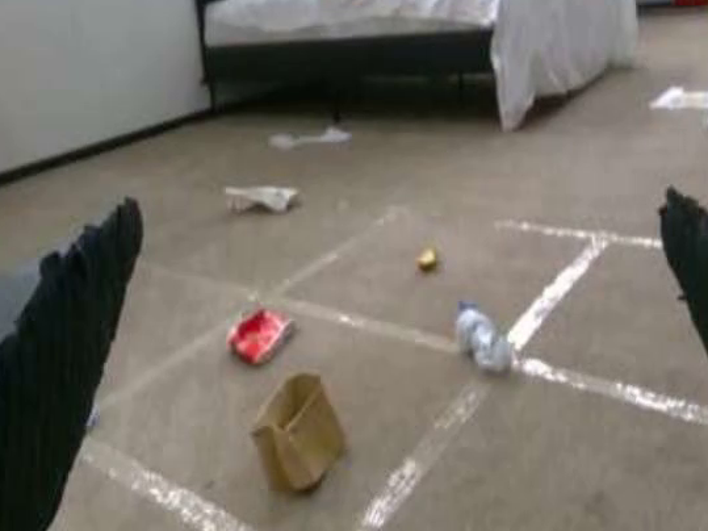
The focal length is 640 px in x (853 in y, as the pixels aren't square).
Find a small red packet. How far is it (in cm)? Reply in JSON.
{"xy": [262, 333], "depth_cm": 130.7}
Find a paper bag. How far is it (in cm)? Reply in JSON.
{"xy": [297, 431], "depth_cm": 94.6}
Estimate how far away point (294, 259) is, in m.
1.73
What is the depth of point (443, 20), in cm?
280.1
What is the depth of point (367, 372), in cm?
119.0
